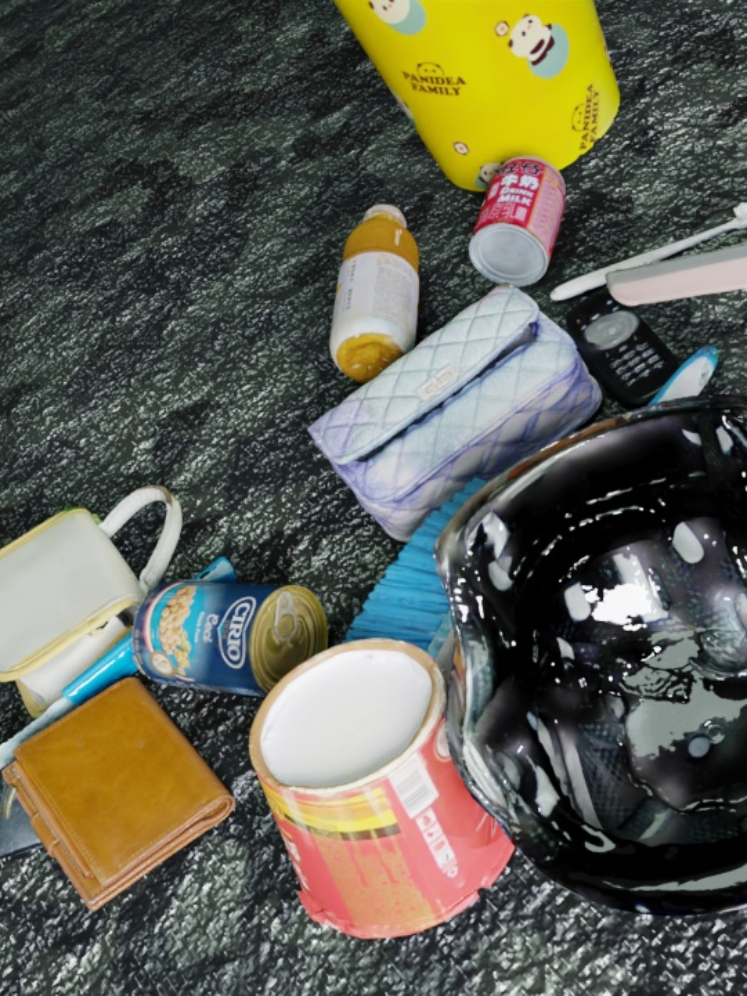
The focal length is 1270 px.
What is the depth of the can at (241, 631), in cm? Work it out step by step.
Edges: (131, 633), (328, 643)
Actual size parallel to the image plane ≈ 13.4 cm
Size in the image = √((328 - 131)² + (643 - 633)²) = 197 px
Depth = focal length · actual size / size in the image = 1270 · 13.4 / 197 = 86.4 cm
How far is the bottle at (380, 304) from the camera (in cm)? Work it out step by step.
Edges: (390, 204), (366, 381)
Actual size parallel to the image plane ≈ 15.0 cm
Size in the image = √((390 - 366)² + (381 - 204)²) = 179 px
Depth = focal length · actual size / size in the image = 1270 · 15.0 / 179 = 106.4 cm
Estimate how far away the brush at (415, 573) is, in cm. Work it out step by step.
Edges: (407, 642), (705, 346)
Actual size parallel to the image plane ≈ 27.4 cm
Size in the image = √((705 - 407)² + (642 - 346)²) = 420 px
Depth = focal length · actual size / size in the image = 1270 · 27.4 / 420 = 82.9 cm
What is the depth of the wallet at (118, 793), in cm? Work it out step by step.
Edges: (40, 842), (186, 737)
Actual size parallel to the image plane ≈ 11.5 cm
Size in the image = √((186 - 40)² + (842 - 737)²) = 180 px
Depth = focal length · actual size / size in the image = 1270 · 11.5 / 180 = 81.1 cm
